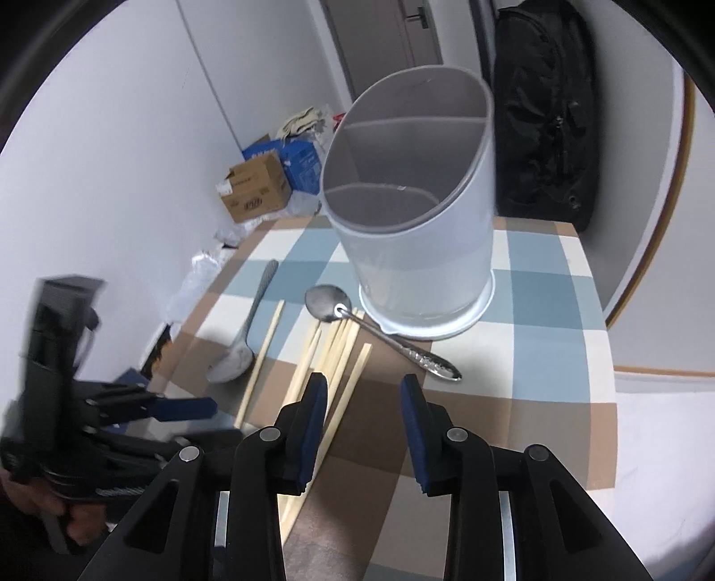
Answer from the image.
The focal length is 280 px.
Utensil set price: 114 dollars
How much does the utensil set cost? 114 dollars
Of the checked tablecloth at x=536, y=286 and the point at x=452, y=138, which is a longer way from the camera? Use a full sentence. Of the pair the checked tablecloth at x=536, y=286 and the point at x=452, y=138, the one farther out is the checked tablecloth at x=536, y=286.
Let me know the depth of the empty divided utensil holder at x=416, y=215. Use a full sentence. The camera is separated from the empty divided utensil holder at x=416, y=215 by 5 inches.
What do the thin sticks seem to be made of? Light-coloured wood or bamboo
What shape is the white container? It is roughly cylindrical with a slanted open top.
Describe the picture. A gripper reaches over a checked table holding two spoons, several chopstick-like sticks and an empty white container, with boxes and a black bag in the background.
